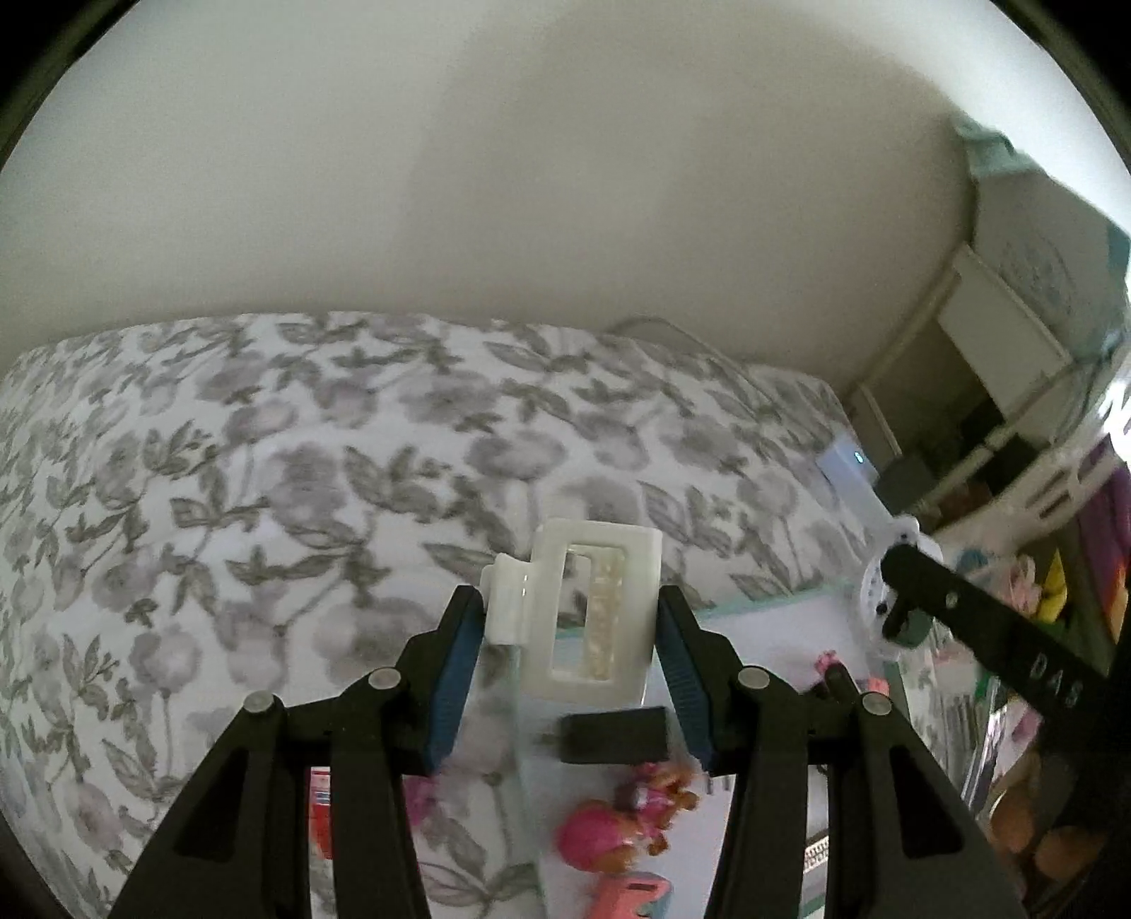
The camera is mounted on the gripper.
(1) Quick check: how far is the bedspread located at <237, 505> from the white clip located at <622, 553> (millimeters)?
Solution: 271
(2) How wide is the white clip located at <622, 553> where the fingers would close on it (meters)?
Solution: 0.04
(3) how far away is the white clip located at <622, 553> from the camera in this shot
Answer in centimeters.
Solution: 12
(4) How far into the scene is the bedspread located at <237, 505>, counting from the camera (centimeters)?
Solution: 24
